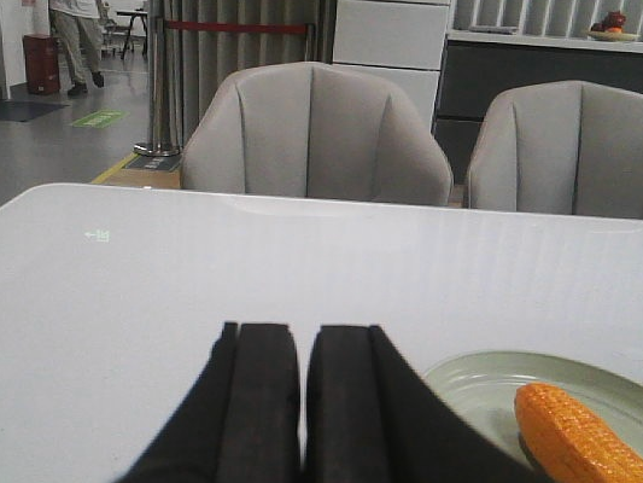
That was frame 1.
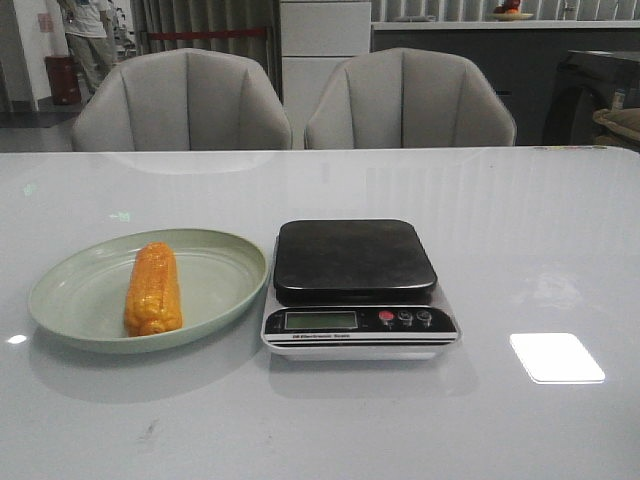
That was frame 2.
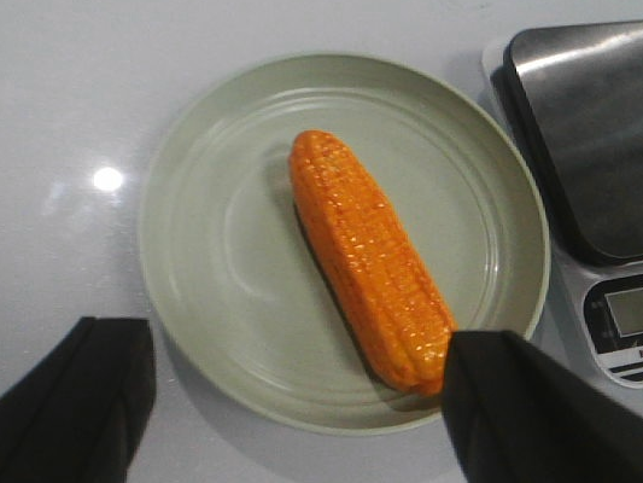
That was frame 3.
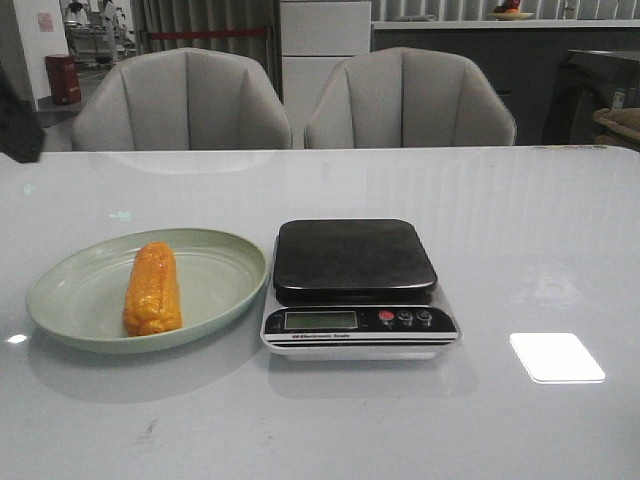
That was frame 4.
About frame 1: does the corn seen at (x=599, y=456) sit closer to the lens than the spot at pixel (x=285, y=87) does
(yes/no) yes
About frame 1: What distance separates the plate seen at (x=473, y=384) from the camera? 17.3 inches
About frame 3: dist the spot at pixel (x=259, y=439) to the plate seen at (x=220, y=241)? 3.7 inches
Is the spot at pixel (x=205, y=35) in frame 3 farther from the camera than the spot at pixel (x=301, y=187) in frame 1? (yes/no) no
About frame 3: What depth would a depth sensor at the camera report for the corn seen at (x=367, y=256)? 10.2 inches
